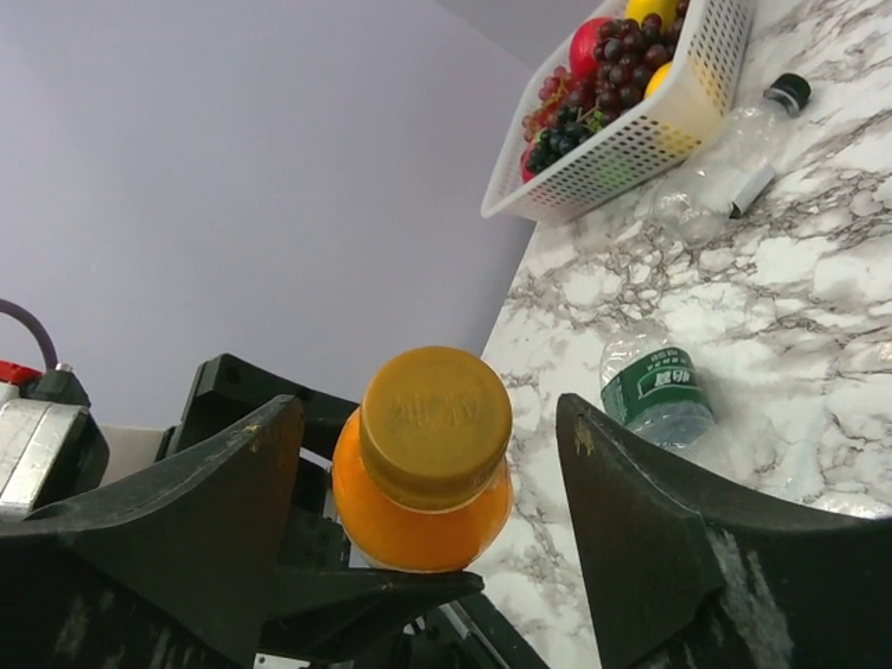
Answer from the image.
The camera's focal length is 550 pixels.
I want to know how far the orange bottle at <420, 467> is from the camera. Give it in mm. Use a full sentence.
The depth of the orange bottle at <420, 467> is 133 mm.
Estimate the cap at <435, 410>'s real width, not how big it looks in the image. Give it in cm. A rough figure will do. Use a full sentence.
The width across the cap at <435, 410> works out to 4 cm.
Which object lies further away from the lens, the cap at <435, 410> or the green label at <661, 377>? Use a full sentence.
Comparing the cap at <435, 410> with the green label at <661, 377>, the object at greater depth is the green label.
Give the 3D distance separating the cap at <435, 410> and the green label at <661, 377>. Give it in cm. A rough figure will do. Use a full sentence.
Measured point to point, the cap at <435, 410> and the green label at <661, 377> are 30 cm apart.
